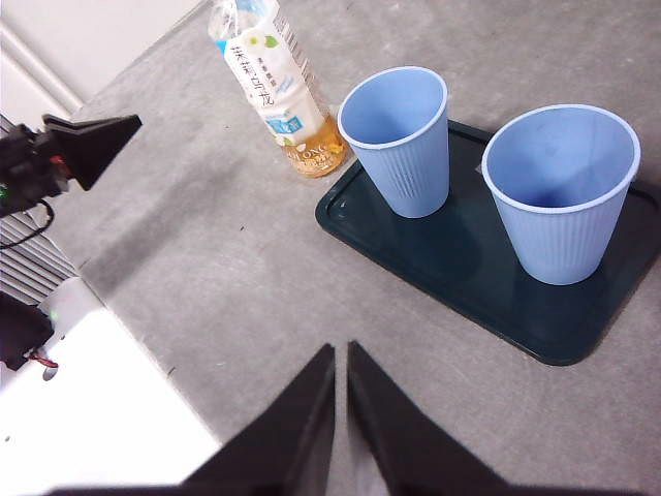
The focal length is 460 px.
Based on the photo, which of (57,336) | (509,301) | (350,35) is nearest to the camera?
(509,301)

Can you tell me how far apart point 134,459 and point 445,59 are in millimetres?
505

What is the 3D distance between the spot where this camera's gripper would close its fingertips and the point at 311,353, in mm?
273

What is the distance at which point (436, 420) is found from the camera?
32.7 cm

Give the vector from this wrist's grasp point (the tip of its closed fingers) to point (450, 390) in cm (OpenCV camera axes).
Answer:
(7.9, 7.3, 21.1)

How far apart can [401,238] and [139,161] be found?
416mm

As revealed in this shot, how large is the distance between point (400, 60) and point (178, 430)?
0.461 m

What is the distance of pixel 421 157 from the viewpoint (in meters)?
0.350

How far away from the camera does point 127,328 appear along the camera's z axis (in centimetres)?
47.9

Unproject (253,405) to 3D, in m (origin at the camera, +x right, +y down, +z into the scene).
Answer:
(-0.070, 0.130, 0.382)

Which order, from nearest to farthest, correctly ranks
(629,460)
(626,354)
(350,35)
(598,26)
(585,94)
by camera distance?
(629,460) < (626,354) < (585,94) < (598,26) < (350,35)

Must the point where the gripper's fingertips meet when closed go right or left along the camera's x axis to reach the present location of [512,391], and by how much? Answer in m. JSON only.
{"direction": "right", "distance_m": 0.118}

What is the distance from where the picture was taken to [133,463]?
1.277 ft

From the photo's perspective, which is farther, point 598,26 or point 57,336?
point 57,336

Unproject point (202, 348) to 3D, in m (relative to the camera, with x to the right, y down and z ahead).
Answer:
(-0.125, 0.095, 0.431)

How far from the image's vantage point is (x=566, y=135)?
1.006 feet

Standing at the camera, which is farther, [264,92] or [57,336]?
[57,336]

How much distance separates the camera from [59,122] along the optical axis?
1.411ft

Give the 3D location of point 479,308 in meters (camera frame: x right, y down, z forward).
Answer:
(0.107, 0.047, 0.354)

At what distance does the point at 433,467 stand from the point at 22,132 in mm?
462

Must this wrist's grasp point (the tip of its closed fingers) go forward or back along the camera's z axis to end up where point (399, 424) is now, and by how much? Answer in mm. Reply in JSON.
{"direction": "back", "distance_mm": 42}

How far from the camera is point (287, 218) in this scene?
0.484 m

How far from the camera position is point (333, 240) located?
446 mm

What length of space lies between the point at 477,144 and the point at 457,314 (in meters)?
0.175

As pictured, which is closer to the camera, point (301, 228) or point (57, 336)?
point (301, 228)

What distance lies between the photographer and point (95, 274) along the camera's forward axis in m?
0.545

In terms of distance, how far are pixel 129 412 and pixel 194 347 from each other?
3.05 inches
